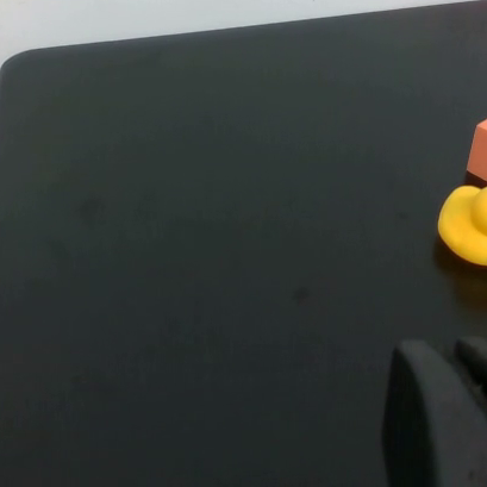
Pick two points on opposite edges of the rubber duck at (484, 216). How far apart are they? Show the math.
Actual size ≈ 4.6 cm
Edge pixels: (484, 188), (484, 264)
Size in pixels = 264 − 188 = 76 px
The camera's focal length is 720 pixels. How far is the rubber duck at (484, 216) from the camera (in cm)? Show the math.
Depth = focal length × actual size ÷ size in pixels = 720 × 4.6 ÷ 76 = 43.6 cm
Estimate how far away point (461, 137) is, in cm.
54.5
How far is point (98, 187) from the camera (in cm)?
53.0
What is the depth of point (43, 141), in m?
0.586
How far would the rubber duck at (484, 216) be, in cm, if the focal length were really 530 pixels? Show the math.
Depth = focal length × actual size ÷ size in pixels = 530 × 4.6 ÷ 76 = 32.1 cm
